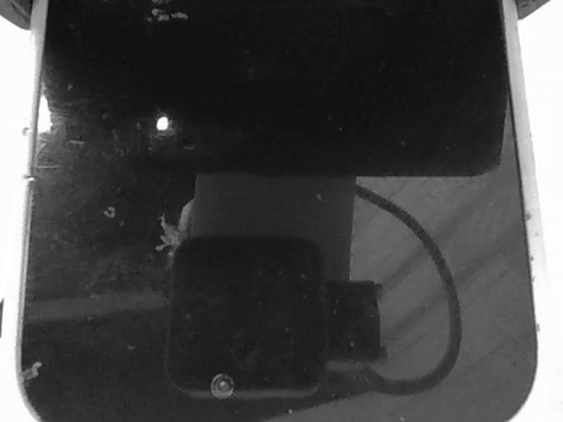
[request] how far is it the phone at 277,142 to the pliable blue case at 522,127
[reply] 1.4 inches
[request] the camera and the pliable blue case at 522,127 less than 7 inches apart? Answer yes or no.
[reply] Yes
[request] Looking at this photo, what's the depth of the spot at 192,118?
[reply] 3.2 inches
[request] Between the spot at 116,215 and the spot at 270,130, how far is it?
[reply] 1.0 inches
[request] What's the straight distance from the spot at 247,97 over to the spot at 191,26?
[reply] 0.5 inches
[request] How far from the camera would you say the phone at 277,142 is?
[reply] 3.2 inches
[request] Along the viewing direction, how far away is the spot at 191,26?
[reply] 3.2 inches
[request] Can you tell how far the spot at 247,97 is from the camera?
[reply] 3.2 inches
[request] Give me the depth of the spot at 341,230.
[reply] 3.1 inches
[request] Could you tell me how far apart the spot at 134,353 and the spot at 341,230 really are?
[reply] 1.3 inches
